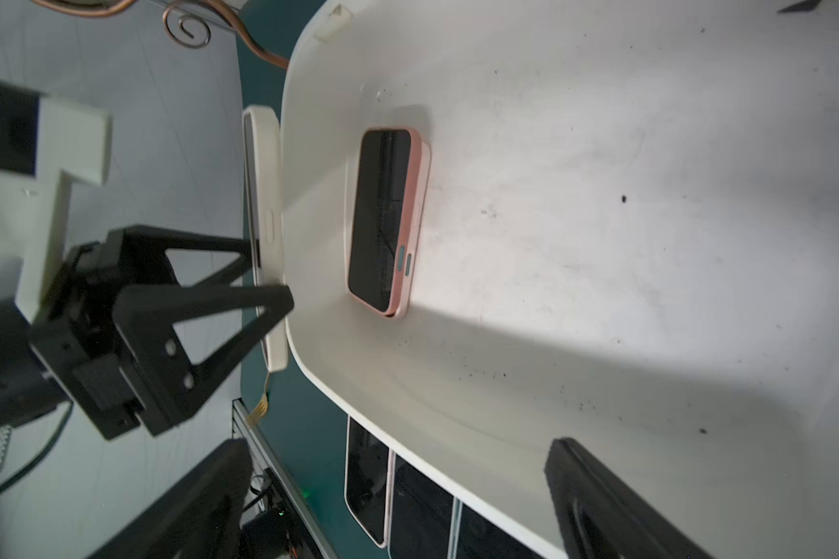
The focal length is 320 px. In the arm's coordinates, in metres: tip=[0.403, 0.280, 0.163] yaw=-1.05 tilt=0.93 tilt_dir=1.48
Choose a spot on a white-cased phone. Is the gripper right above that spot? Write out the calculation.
White-cased phone: at (266, 198)
Where the gripper would land: (570, 373)
Offset right in the picture ≈ -0.119 m
Offset up in the picture ≈ 0.096 m
Picture right, in the arm's axes = (cos(yaw), sin(yaw)) = (cos(-1.05), sin(-1.05)) = (0.498, -0.867)
Picture up, in the arm's axes = (-sin(yaw), cos(yaw)) = (0.867, 0.498)
Move = offset right × picture right + offset up × picture up = -0.119 × (0.498, -0.867) + 0.096 × (0.867, 0.498) = (0.024, 0.151) m
Target = tip + move = (0.403, 0.280) + (0.024, 0.151) = (0.427, 0.431) m
Length of the move = √(0.024² + 0.151²) = 0.153 m
Lined up (within 0.02 m)? 0.153 ≥ 0.02, so no
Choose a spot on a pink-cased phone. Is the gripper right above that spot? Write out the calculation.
Pink-cased phone: at (388, 222)
Where the gripper would land: (570, 373)
Offset right in the picture ≈ -0.132 m
Offset up in the picture ≈ 0.098 m
Picture right, in the arm's axes = (cos(yaw), sin(yaw)) = (cos(-1.05), sin(-1.05)) = (0.498, -0.867)
Picture up, in the arm's axes = (-sin(yaw), cos(yaw)) = (0.867, 0.498)
Move = offset right × picture right + offset up × picture up = -0.132 × (0.498, -0.867) + 0.098 × (0.867, 0.498) = (0.019, 0.163) m
Target = tip + move = (0.403, 0.280) + (0.019, 0.163) = (0.422, 0.443) m
Length of the move = √(0.019² + 0.163²) = 0.164 m
Lined up (within 0.02 m)? 0.164 ≥ 0.02, so no
